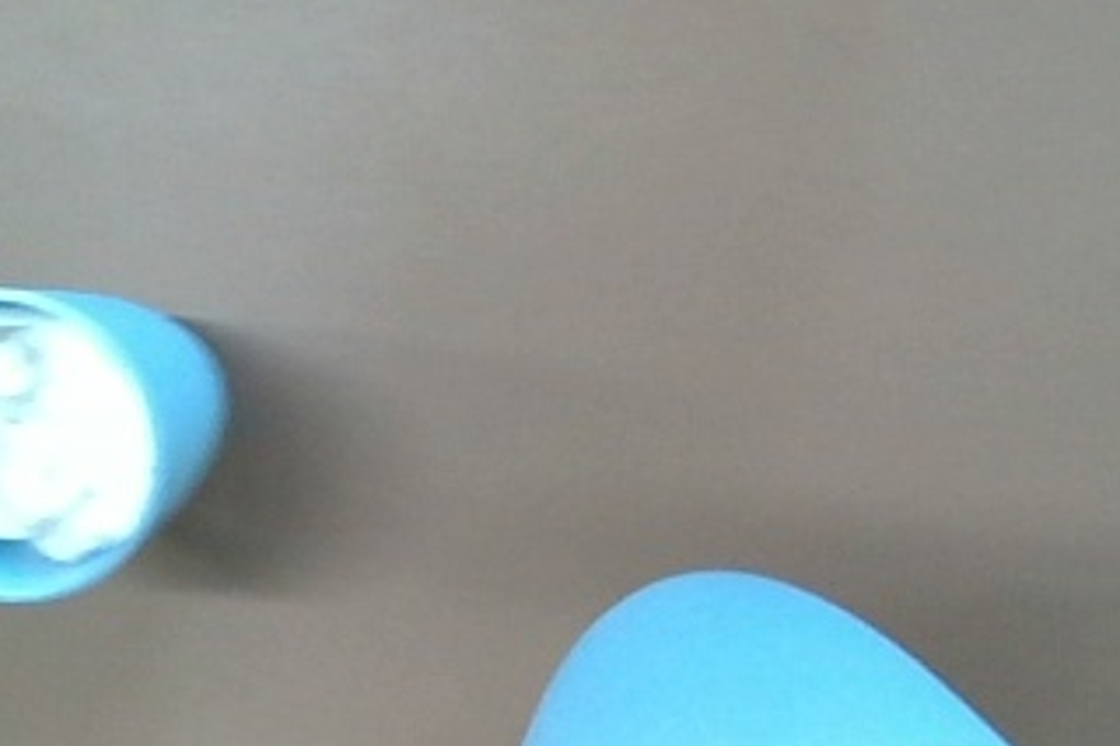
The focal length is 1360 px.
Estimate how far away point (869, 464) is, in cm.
43.5
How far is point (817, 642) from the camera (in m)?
0.180
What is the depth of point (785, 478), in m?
0.436
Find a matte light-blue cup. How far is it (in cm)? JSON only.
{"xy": [176, 373], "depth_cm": 37.5}
